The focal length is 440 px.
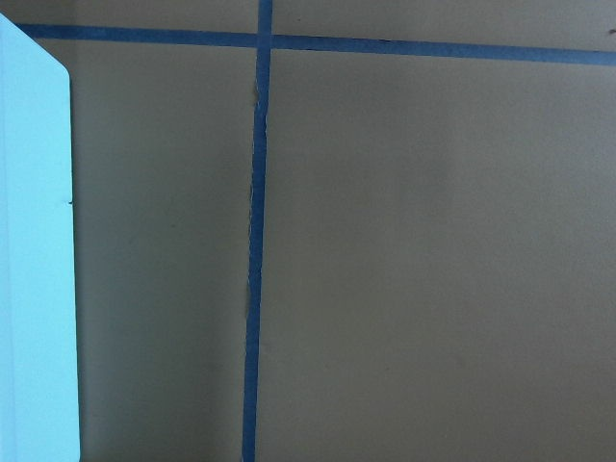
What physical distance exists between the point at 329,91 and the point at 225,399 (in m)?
0.241

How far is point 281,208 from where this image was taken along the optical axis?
0.327 metres

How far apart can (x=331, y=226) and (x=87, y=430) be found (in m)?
0.240

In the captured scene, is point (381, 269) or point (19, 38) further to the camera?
point (381, 269)

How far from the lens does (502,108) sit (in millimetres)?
325

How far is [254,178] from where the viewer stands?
0.326m

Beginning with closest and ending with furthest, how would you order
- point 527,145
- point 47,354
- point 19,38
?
point 19,38, point 47,354, point 527,145

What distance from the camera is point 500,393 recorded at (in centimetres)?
33.7

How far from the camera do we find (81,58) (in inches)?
12.57

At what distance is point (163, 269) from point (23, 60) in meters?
0.158

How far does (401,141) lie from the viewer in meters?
0.325

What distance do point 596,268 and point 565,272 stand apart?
0.078 feet

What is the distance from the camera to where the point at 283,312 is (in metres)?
0.332

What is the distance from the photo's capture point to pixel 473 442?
33.9cm

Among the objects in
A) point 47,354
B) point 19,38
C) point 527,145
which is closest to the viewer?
point 19,38

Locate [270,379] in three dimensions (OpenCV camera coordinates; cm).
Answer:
(-2.9, 11.3, 33.4)

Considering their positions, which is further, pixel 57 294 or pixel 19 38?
pixel 57 294

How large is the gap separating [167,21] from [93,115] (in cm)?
8.6

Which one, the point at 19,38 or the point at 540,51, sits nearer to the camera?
the point at 19,38

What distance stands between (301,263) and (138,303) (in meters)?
0.125

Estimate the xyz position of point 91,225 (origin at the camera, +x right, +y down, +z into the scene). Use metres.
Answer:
(-0.159, -0.003, 0.326)

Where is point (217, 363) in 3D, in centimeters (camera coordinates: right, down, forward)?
(-6.9, 10.0, 33.3)

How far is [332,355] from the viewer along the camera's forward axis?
334mm
